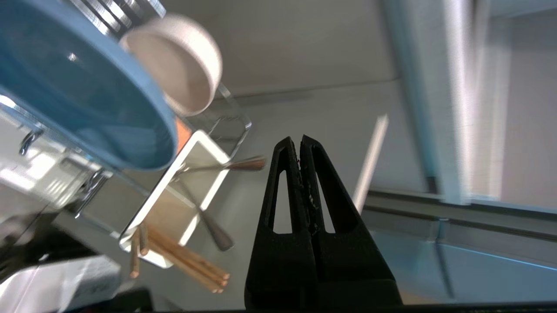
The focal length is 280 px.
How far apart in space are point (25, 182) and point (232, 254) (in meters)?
0.50

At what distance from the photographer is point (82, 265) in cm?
56.0

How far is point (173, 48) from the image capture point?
0.30 metres

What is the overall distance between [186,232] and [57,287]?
1.248 ft

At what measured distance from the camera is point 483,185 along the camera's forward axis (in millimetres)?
449

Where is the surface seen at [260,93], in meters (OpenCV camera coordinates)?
(-0.033, -0.113, 0.487)

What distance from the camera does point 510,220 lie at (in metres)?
0.43

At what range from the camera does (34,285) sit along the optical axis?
50.3 cm

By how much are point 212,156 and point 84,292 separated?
1.494 ft

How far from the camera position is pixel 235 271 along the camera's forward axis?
316mm

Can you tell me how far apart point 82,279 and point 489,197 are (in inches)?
29.80

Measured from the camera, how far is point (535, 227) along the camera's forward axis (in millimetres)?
417

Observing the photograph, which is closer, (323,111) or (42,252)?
(323,111)

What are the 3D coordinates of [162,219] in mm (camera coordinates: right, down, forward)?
(-150, 79, 366)

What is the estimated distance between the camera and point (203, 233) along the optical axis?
1.176 ft

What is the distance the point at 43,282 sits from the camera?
51.2 centimetres

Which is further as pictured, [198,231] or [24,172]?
[24,172]

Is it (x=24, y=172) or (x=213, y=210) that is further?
(x=24, y=172)

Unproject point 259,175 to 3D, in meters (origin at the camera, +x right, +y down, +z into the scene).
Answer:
(-0.027, 0.023, 0.392)

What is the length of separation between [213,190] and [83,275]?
1.329 ft

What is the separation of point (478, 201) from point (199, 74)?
45.5 cm
